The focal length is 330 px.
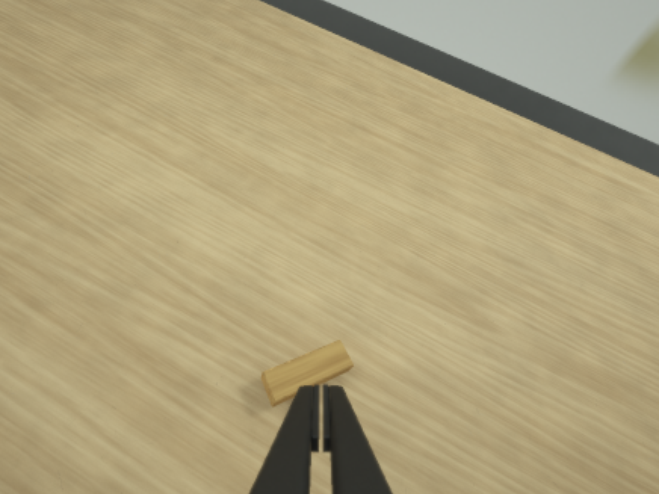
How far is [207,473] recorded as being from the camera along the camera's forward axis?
23.7cm

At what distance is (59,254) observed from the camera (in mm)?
309

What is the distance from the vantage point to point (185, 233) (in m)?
0.36

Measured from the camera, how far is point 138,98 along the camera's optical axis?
1.587 feet

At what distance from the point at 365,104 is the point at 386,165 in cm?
18.4

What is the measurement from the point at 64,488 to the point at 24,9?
754 mm

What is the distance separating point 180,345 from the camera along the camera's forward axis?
0.939 feet

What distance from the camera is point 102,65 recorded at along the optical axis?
1.684 feet

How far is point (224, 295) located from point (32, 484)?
0.18 m

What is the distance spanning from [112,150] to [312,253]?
281mm

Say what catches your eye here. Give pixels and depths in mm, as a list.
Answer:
- block (306, 372): 282 mm

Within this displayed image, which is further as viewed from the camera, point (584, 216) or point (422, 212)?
point (584, 216)

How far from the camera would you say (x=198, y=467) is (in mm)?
238

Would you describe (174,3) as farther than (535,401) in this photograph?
Yes

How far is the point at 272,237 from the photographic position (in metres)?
0.38

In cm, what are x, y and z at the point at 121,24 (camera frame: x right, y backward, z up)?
(-38.8, -60.9, 41.5)

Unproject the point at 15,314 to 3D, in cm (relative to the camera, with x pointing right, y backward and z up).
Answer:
(-25.7, -26.8, -5.6)

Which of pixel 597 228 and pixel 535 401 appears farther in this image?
pixel 597 228
